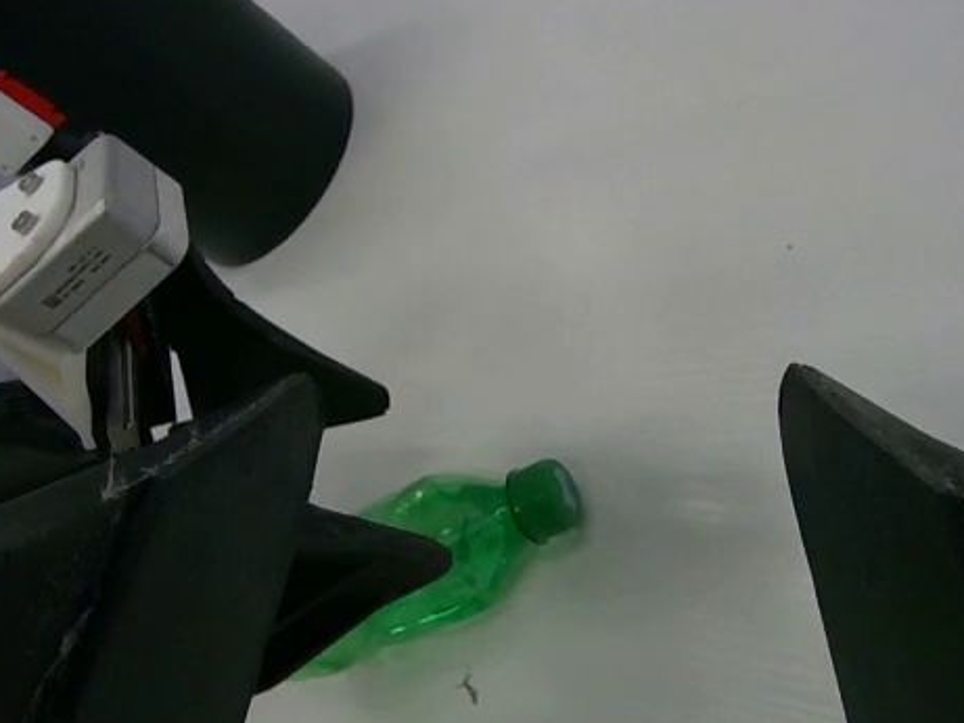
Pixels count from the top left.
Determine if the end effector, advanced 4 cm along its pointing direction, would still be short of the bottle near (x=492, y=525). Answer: Yes.
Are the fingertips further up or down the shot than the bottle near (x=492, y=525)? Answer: Up.
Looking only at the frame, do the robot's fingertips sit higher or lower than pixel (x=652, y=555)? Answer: Higher.
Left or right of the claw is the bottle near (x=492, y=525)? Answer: Left!
